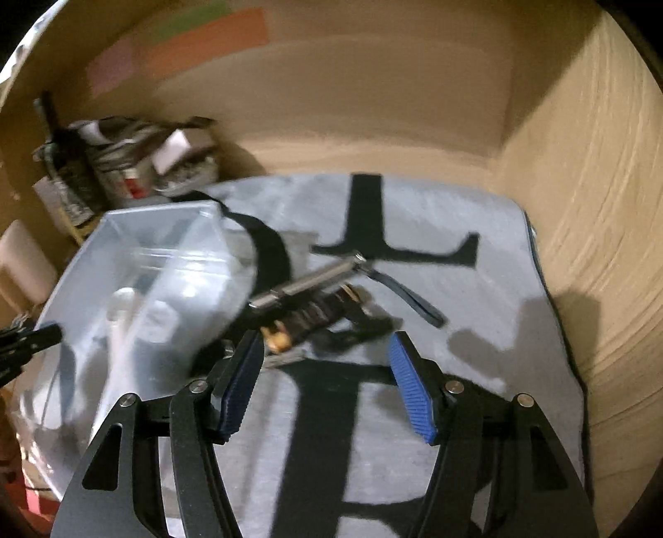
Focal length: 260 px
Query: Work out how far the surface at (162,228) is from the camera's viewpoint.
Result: The surface at (162,228) appears at a camera distance of 8.4in.
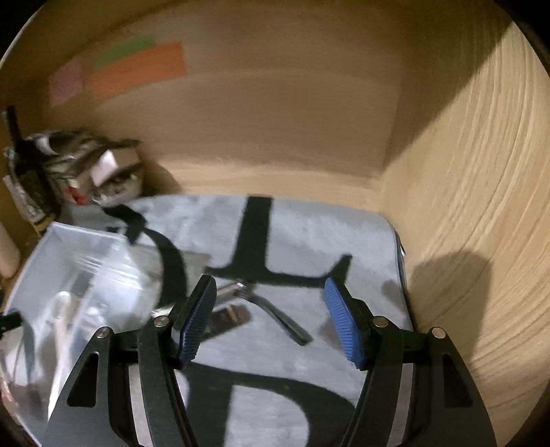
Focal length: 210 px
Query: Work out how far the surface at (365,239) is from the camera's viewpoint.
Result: The surface at (365,239) appears at a camera distance of 10.0in.
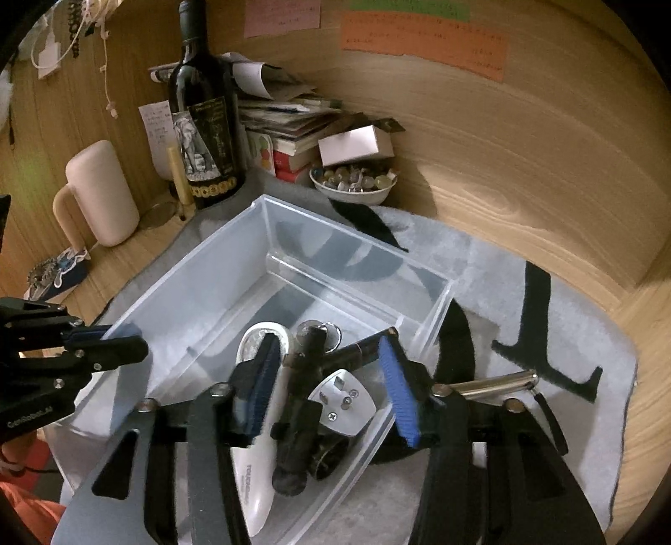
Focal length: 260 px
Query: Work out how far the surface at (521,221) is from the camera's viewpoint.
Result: The surface at (521,221) appears at a camera distance of 10.4in.
